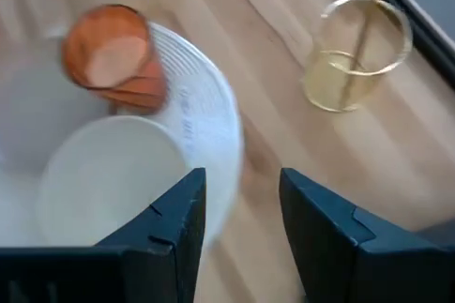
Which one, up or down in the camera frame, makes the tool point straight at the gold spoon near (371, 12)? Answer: up
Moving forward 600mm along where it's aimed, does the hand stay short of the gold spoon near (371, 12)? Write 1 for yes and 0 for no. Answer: 0
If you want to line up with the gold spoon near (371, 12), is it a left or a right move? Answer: right
